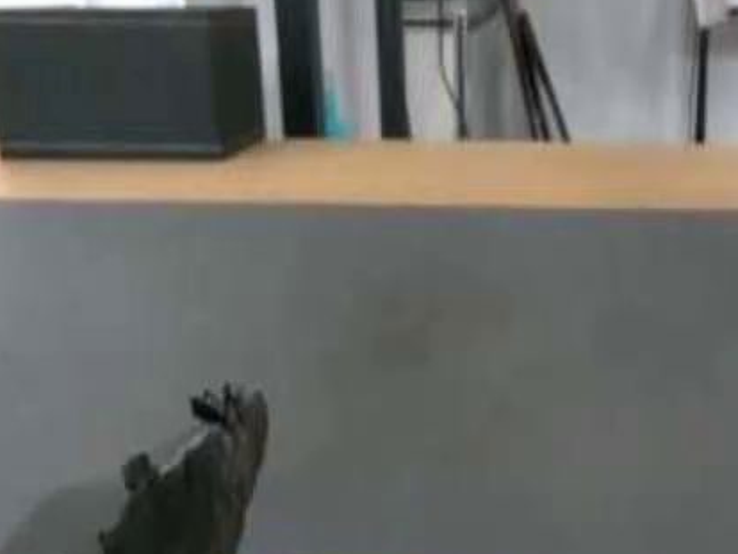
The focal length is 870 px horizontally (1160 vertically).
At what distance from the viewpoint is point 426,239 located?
0.58 metres

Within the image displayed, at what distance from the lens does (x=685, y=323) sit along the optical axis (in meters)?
0.42

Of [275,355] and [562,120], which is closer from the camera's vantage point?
[275,355]

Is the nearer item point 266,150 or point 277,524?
point 277,524

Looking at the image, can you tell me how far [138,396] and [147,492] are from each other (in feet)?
1.02

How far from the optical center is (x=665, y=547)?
0.867ft

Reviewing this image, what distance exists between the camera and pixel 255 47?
90.9cm

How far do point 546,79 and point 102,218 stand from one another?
91.68 inches

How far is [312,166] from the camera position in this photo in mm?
804

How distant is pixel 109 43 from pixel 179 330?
420mm

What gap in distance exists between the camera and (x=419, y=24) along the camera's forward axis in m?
1.97

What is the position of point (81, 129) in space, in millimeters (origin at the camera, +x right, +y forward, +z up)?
(-248, 856, 95)

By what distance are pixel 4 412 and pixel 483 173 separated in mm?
440

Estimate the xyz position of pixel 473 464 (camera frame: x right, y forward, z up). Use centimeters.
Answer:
(4.0, 32.3, -5.3)

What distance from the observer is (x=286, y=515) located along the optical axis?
1.004 ft

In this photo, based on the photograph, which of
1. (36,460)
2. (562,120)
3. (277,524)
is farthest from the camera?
(562,120)

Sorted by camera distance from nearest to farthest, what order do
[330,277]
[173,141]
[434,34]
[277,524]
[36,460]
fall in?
[277,524]
[36,460]
[330,277]
[173,141]
[434,34]

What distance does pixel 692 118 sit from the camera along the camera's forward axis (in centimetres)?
285.0

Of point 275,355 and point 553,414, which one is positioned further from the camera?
point 275,355

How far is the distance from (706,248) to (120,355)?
34.4cm

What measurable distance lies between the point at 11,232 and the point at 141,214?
81 millimetres

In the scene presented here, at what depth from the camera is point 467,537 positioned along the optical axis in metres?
0.28

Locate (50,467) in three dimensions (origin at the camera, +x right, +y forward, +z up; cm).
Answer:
(-11.8, 35.5, -5.6)
